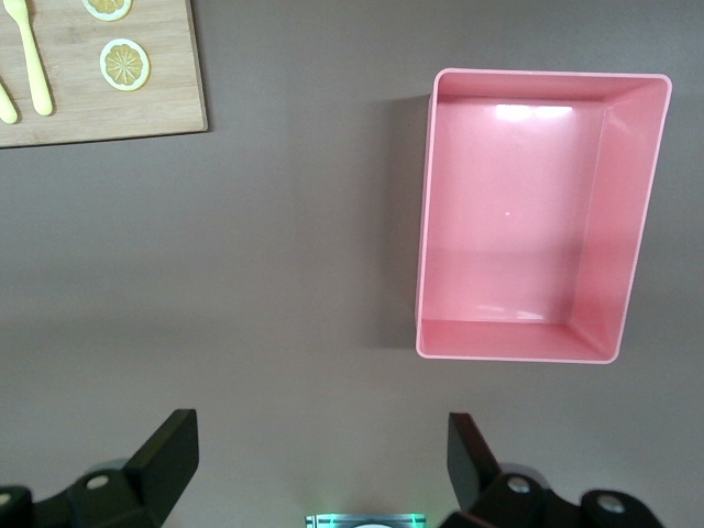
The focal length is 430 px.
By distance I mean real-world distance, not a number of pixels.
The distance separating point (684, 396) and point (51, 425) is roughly 96.2 centimetres.
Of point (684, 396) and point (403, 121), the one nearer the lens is point (403, 121).
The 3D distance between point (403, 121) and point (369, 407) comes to 41.0 centimetres.
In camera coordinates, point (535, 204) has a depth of 55.7 centimetres.
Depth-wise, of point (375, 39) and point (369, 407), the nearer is point (375, 39).
